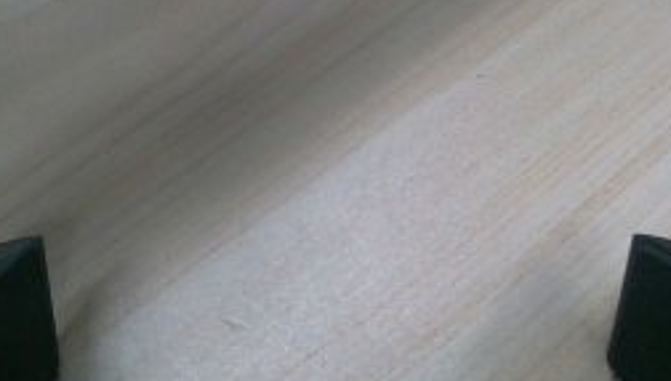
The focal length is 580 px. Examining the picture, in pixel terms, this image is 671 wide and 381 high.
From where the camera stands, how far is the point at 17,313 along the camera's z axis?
79 mm

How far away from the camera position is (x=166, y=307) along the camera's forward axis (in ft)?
0.387

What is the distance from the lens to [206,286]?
12.1 cm

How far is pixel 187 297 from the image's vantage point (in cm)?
12.0

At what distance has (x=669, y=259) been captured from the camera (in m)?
0.089

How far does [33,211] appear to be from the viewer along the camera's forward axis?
125 millimetres

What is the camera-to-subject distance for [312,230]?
13.0 cm

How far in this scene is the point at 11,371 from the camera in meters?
0.077
